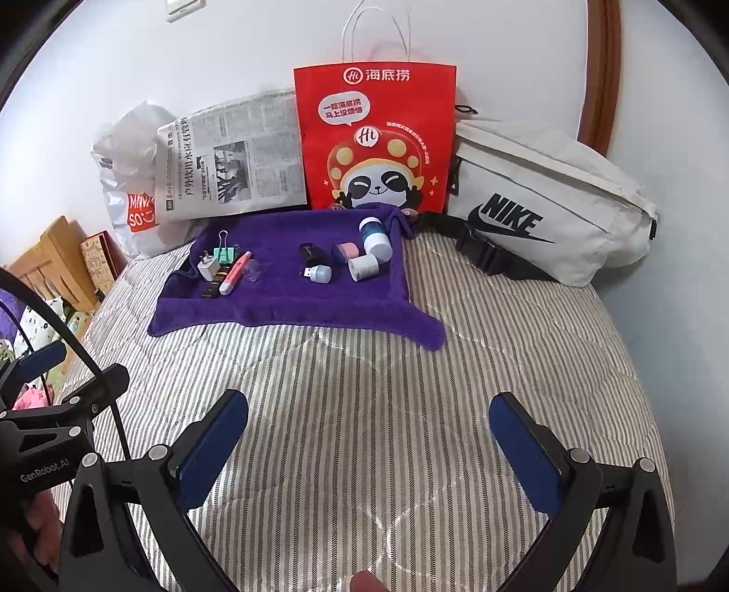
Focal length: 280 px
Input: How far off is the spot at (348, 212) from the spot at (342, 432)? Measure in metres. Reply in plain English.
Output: approx 0.330 m
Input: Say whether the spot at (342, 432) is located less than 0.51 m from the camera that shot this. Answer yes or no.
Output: Yes.
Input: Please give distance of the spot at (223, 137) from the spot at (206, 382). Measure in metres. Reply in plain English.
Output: It comes to 0.374 m.
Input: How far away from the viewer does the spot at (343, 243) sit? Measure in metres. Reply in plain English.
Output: Estimated at 0.397 m.
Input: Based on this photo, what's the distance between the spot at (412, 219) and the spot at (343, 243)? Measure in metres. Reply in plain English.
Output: Estimated: 0.126 m.
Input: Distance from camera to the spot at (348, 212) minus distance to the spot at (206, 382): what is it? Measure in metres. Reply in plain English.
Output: Close to 0.166 m.
